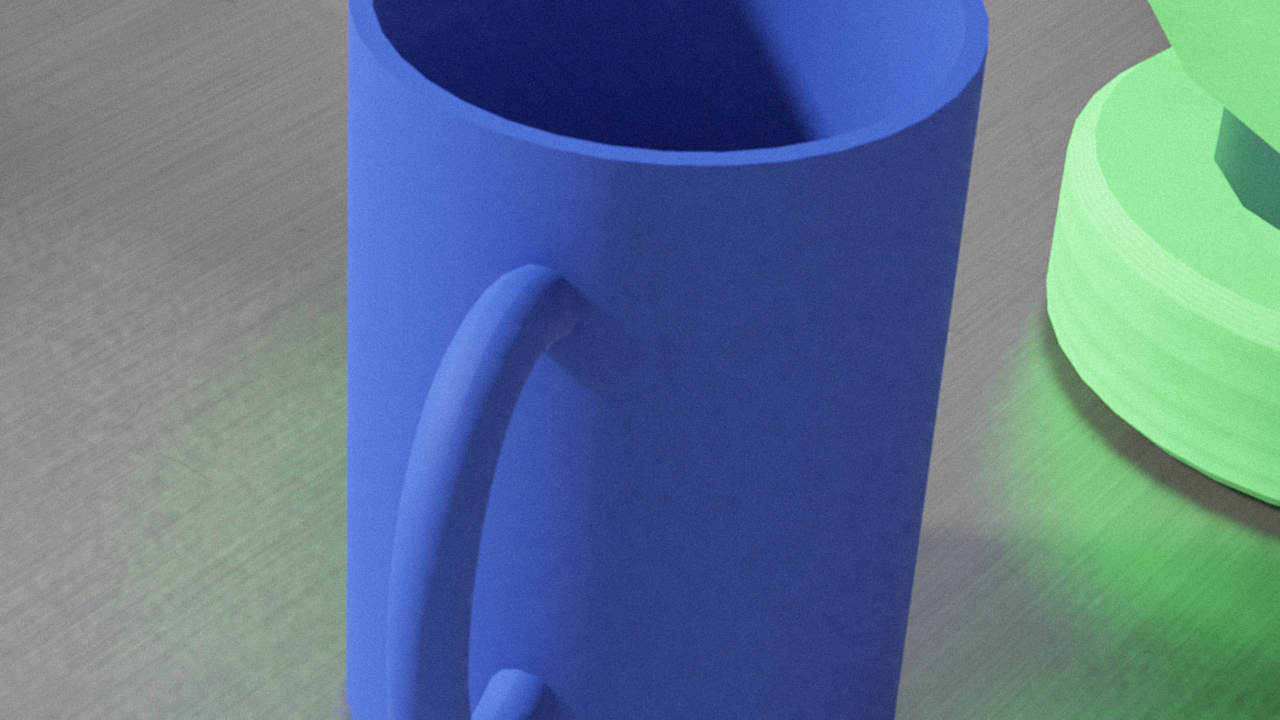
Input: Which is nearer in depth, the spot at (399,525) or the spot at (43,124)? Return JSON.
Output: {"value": "spot at (399,525)"}
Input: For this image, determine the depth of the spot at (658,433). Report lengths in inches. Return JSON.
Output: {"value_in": 14.6}
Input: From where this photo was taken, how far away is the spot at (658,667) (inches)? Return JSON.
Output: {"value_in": 15.5}
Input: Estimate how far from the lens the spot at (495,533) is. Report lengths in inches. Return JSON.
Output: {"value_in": 15.2}
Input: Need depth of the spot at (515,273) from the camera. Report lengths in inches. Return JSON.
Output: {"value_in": 14.1}
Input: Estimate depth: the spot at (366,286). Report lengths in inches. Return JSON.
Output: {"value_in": 15.3}
